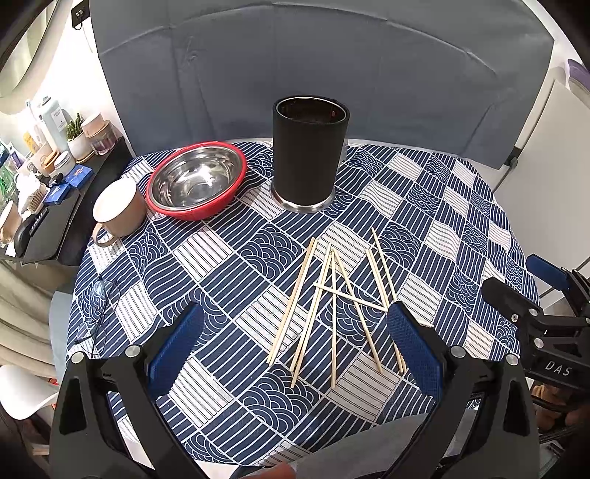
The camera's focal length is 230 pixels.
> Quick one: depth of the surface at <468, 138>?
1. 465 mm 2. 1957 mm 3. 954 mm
1.
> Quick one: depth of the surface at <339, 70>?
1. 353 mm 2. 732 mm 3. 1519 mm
1.
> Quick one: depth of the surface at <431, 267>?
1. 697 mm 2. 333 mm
2.
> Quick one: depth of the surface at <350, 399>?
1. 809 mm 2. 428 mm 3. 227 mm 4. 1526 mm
3.
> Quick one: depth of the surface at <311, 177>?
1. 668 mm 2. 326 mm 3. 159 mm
2.
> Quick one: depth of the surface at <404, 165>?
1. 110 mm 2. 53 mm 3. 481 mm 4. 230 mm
3.
